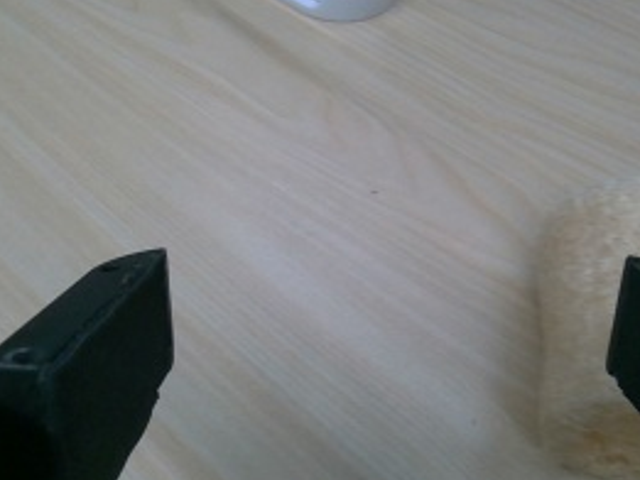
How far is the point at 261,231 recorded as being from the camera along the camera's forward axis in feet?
0.69

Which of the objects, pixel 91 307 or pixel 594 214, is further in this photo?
pixel 594 214

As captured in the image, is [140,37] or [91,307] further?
[140,37]

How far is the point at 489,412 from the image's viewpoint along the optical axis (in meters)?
0.17

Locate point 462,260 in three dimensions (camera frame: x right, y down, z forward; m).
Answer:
(0.055, 0.008, 0.205)

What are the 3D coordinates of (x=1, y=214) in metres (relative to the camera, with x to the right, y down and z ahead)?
(-0.125, -0.010, 0.213)

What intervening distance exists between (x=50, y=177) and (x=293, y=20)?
0.480 ft

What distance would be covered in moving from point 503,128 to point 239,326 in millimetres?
151

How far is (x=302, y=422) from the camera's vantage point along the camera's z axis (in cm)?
17.2

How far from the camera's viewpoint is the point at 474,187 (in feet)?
0.74

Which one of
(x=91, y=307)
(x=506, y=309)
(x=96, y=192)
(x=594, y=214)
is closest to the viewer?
(x=91, y=307)

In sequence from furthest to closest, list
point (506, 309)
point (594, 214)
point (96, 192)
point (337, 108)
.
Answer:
point (337, 108), point (96, 192), point (506, 309), point (594, 214)

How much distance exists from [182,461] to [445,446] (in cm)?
8.2

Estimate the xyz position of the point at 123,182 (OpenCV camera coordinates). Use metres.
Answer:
(-0.081, -0.024, 0.223)

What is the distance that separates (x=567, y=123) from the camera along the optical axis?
0.25 m

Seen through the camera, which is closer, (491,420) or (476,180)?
(491,420)

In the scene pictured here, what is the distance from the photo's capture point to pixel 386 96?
254 millimetres

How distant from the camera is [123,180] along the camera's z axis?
22.3 centimetres

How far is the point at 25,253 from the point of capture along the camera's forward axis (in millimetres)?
203

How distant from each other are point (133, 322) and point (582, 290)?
0.12m

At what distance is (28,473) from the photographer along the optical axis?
0.208 ft

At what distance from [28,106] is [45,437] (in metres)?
0.23

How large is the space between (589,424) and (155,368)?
0.11 m
